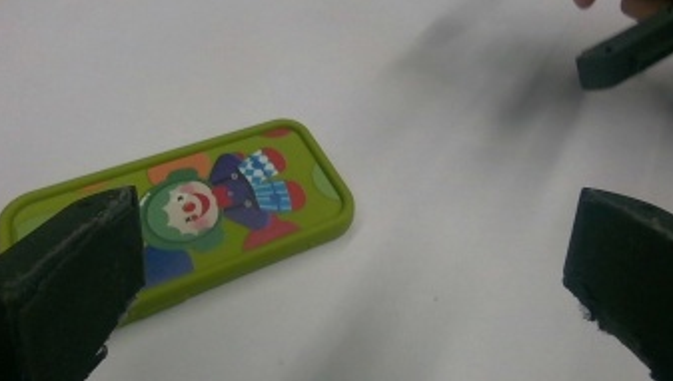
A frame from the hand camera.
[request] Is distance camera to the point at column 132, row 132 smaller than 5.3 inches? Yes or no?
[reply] No
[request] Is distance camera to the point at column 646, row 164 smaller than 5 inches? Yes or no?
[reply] No
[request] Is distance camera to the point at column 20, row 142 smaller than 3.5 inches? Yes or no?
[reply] No
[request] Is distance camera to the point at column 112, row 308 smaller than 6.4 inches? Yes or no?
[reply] Yes
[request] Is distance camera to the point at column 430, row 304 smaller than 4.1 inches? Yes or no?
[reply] No
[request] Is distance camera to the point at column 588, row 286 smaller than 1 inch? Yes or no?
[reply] No
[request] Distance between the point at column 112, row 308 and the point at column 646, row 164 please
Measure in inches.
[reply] I'd say 11.9 inches.
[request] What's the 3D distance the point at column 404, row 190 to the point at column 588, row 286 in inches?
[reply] 5.9 inches
